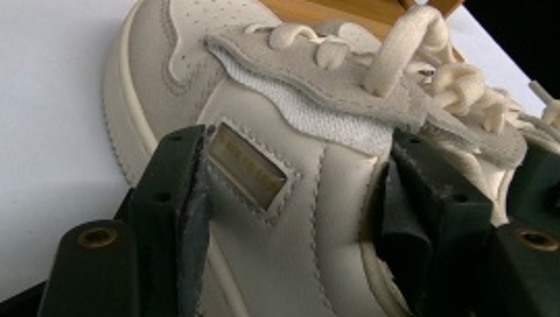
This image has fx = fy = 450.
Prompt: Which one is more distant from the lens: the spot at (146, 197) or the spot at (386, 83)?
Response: the spot at (386, 83)

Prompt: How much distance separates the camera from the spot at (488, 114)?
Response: about 126mm

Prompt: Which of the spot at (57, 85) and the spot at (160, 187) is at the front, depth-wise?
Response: the spot at (160, 187)

